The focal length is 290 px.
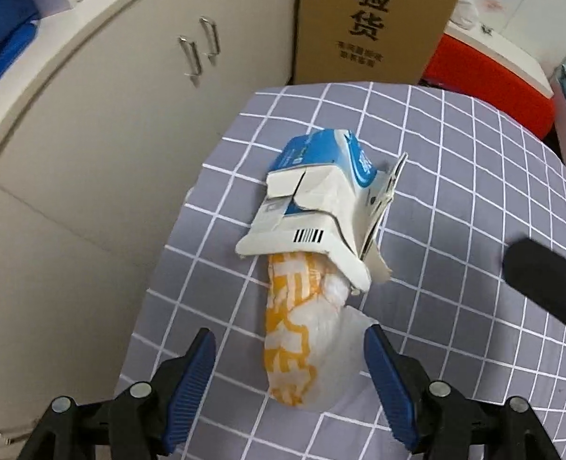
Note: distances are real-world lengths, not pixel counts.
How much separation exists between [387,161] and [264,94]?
4.97 inches

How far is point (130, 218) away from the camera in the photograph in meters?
0.474

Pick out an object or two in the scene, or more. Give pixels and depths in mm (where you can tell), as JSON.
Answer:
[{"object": "orange-and-white plastic bag", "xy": [295, 349], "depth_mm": 130}, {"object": "beige cabinet", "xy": [121, 132], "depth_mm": 369}, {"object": "torn blue-and-white carton", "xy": [324, 207], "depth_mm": 141}, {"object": "tall cardboard box", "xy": [376, 14]}, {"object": "red bin", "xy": [489, 80], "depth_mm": 920}, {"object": "grey checked tablecloth", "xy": [475, 226], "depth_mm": 203}]

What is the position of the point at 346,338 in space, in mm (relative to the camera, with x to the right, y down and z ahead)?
(31, 51, 130)

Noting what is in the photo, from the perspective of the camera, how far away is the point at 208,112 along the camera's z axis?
602mm

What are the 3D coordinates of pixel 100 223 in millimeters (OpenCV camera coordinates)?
(-289, -17, 395)

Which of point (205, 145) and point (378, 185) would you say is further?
point (205, 145)

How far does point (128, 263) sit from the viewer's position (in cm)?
50.8

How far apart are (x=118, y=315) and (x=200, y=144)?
41.7 centimetres

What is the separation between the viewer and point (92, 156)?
0.329 metres

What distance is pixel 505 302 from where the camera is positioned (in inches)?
7.16

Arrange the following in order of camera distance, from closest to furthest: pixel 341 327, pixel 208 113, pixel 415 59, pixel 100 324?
pixel 341 327, pixel 100 324, pixel 208 113, pixel 415 59

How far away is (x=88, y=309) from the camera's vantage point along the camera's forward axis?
410 mm

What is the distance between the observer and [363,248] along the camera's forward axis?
142 millimetres

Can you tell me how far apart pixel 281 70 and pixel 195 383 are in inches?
41.61

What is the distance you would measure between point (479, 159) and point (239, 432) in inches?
12.03

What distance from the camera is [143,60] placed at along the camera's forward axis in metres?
0.338

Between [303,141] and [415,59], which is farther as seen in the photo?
[415,59]
